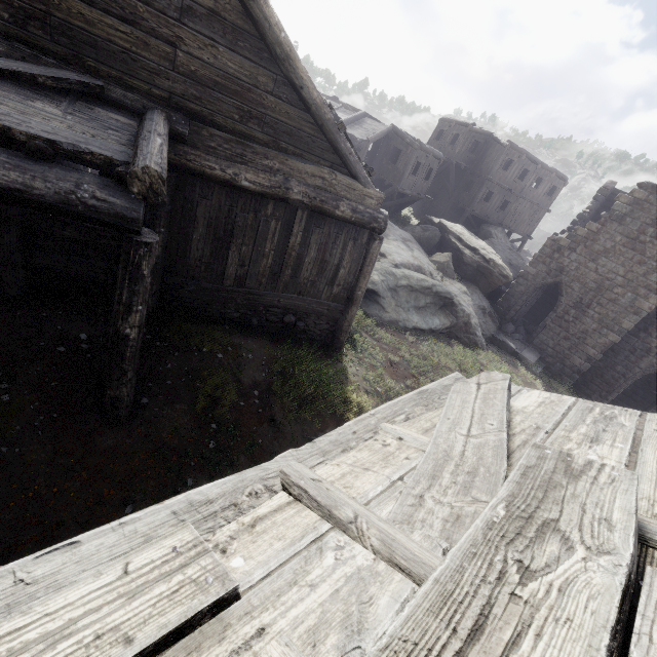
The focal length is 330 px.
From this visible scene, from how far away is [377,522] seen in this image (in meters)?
1.50

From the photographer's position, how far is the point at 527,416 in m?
2.74

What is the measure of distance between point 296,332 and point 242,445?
3260mm

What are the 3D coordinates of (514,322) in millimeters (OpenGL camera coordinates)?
(12274, 372, -21641)

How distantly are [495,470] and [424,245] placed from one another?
2180cm

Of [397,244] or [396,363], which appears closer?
[396,363]

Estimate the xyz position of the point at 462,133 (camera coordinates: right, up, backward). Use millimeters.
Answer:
(11393, 16544, -27938)

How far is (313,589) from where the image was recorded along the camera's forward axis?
4.00ft

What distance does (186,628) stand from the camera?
1058 millimetres

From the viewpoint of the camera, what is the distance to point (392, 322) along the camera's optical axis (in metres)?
13.8

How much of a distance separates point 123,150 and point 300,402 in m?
5.43

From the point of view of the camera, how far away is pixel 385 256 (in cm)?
1628

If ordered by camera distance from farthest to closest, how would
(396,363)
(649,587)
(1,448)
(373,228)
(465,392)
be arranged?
1. (396,363)
2. (373,228)
3. (1,448)
4. (465,392)
5. (649,587)

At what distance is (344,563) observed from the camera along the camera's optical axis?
1.33m

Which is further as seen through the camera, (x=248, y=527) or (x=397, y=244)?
(x=397, y=244)

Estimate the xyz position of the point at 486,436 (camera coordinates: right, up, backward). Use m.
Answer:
(1.01, -0.69, -2.10)

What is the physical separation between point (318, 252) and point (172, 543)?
6745 millimetres

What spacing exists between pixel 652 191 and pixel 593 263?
3862 millimetres

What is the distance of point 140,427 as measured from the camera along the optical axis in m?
5.72

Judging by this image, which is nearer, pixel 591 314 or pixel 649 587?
pixel 649 587

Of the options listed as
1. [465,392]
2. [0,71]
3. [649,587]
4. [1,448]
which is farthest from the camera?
[1,448]

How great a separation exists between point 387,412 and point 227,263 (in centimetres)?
541

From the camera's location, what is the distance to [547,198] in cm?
3136
